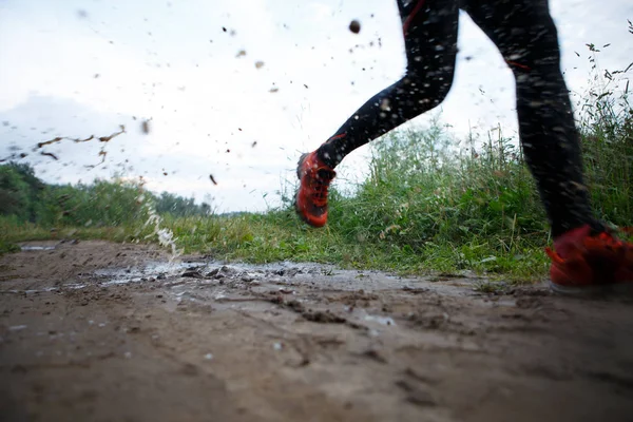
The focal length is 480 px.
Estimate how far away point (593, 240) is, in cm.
113.0
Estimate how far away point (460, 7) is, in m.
1.39
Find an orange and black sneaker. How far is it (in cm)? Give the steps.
Position in the image: (590, 263)
Edge pixels: (552, 262), (632, 264)
Size in the image = √((632 - 552)² + (264 - 262)²) = 80 px
Physical size ≈ 19.0 cm
Depth = focal length × physical size / size in the image = 480 × 19.0 / 80 = 114.0 cm
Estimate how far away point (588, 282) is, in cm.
113.9
